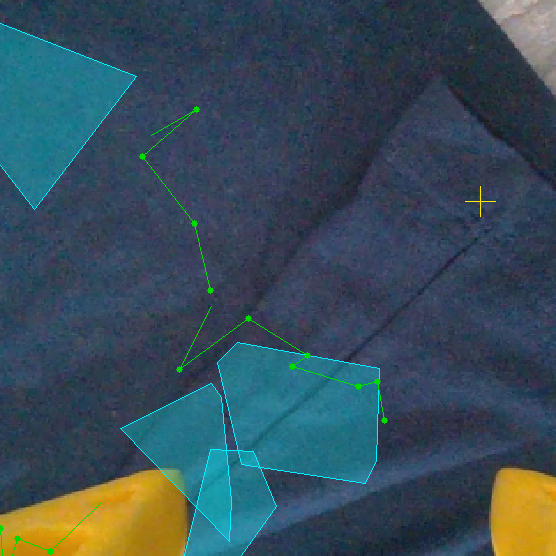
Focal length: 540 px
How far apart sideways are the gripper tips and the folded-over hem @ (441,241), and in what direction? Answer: 2.9cm to the right
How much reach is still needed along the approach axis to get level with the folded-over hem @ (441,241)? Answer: 7.2cm
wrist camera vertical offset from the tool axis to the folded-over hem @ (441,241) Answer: 2.0cm up
